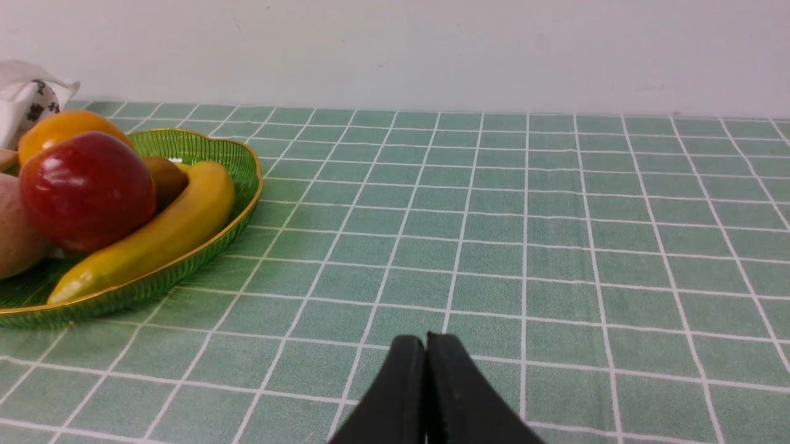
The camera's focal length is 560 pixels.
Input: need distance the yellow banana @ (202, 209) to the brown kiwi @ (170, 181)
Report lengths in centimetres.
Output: ~5.1 cm
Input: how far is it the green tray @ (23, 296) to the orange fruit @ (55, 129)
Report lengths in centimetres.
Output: Around 13.3 cm, point to point.
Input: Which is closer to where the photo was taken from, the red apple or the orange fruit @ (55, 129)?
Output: The red apple, by the look of it.
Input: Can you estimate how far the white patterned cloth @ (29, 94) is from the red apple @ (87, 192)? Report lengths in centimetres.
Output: I get 24.7 cm.
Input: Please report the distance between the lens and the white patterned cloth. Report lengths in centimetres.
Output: About 52.4 cm from the camera.
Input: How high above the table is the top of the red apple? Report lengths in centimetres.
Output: It reaches 9.3 cm.
